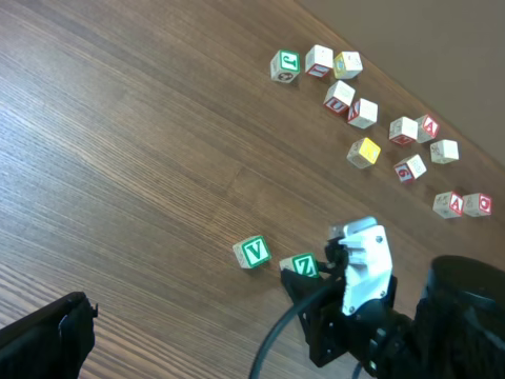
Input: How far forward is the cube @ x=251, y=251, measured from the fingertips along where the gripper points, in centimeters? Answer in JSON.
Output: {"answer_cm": 25.1}
